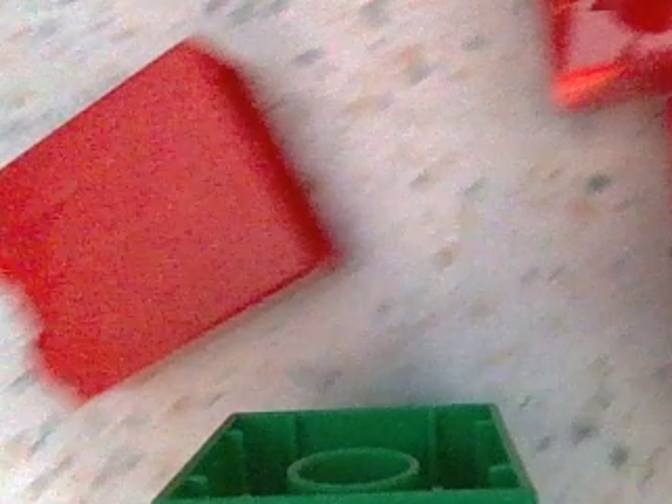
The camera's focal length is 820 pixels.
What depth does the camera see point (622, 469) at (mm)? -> 103 mm
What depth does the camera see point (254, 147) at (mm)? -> 99 mm
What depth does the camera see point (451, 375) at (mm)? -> 108 mm
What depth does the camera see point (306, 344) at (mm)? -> 113 mm
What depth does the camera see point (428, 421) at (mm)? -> 93 mm
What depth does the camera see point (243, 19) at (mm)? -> 115 mm
